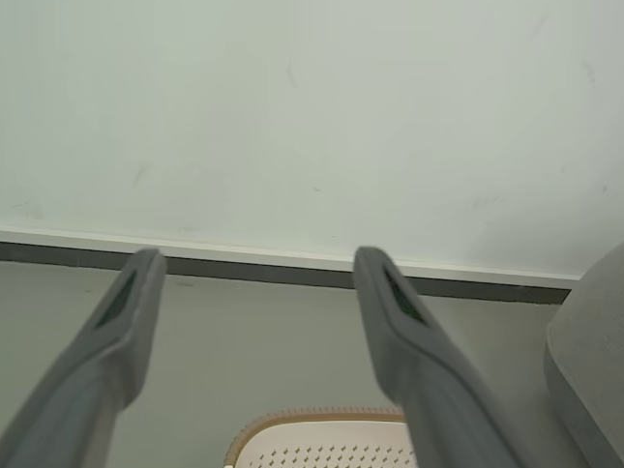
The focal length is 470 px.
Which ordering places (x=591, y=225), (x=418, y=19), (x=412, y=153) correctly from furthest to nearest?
(x=591, y=225) > (x=412, y=153) > (x=418, y=19)

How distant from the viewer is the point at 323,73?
667 millimetres

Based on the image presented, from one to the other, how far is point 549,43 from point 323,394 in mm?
589

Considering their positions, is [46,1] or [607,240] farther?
[607,240]

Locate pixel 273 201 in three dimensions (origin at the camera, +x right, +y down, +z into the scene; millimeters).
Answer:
(-65, -54, 776)

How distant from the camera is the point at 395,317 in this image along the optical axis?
0.089m

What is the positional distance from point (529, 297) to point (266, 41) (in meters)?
0.706

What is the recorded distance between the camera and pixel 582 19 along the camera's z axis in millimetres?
681

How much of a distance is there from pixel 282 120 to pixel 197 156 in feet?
0.459

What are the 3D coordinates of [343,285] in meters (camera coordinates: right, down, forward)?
(0.057, 0.096, 0.895)

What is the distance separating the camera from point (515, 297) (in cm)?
97.2

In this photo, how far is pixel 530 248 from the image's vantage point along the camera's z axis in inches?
35.99

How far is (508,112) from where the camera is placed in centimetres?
74.5

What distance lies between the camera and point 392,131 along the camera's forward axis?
735 millimetres

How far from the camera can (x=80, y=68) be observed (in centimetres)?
60.6

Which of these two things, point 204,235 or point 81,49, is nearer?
point 81,49

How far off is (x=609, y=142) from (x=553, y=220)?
0.154 meters

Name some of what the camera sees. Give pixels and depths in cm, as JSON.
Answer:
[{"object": "basket", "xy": [318, 459], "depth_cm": 51.8}]
